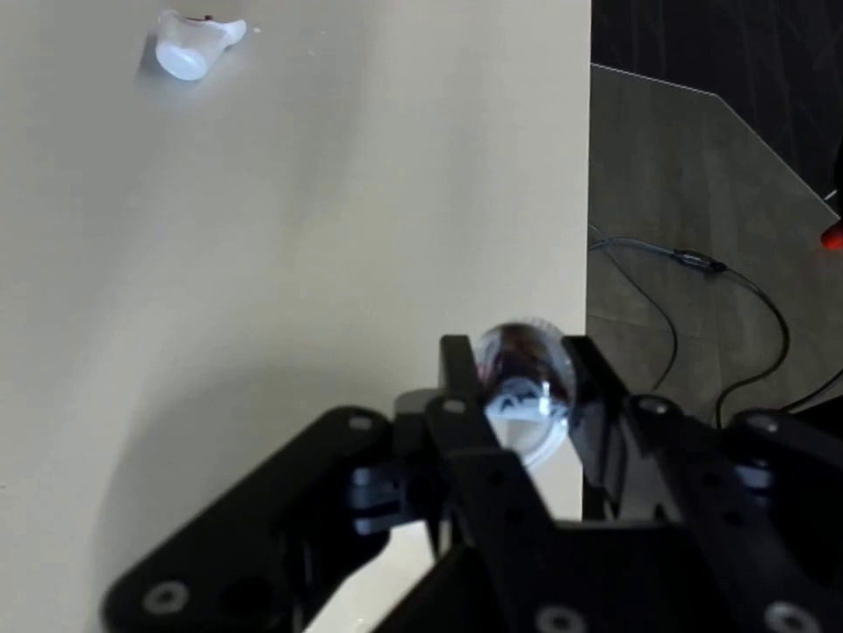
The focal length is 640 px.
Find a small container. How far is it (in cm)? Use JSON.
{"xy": [526, 372], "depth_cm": 15.6}
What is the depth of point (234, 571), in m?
0.084
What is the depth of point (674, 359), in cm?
138.1
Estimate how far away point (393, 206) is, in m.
0.350
